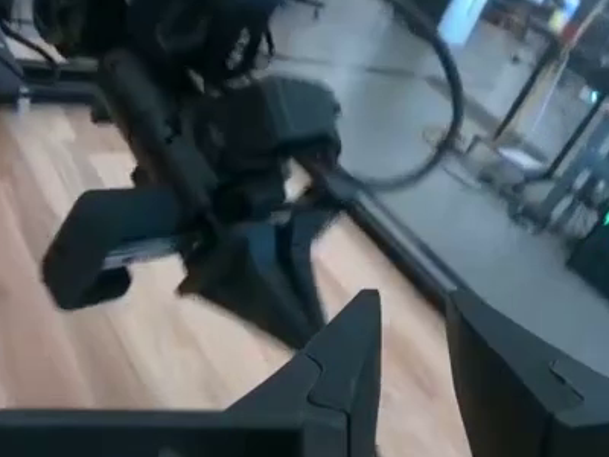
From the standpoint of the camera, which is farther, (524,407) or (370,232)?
(370,232)

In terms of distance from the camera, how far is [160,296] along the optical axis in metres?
0.452

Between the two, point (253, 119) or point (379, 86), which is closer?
point (253, 119)

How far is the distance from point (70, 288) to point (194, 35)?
0.436 feet

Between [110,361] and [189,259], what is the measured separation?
18.1 centimetres

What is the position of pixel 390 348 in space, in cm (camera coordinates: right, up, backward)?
(8.7, -12.0, -49.4)

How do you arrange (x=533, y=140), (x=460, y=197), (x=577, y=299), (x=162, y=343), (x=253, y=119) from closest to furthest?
1. (x=253, y=119)
2. (x=162, y=343)
3. (x=577, y=299)
4. (x=460, y=197)
5. (x=533, y=140)

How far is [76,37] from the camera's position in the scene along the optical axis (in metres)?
0.295

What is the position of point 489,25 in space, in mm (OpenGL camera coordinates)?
(1953, 2151, -4987)

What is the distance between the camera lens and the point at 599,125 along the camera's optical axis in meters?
2.981

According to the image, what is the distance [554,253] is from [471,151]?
106.4cm

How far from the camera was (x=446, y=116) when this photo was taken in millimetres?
3949

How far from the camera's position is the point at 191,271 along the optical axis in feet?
0.835

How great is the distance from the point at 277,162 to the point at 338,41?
4550 mm

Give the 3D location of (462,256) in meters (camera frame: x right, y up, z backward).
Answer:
(0.799, -0.142, -2.433)

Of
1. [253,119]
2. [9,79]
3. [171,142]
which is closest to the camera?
[253,119]

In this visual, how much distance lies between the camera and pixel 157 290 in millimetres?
457

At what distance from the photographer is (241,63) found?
273 millimetres

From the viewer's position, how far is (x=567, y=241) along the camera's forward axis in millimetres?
2993

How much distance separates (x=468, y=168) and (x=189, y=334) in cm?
320.3

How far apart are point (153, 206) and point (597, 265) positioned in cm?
296.7

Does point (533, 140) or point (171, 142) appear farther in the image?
point (533, 140)

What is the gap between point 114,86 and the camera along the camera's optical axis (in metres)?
0.284
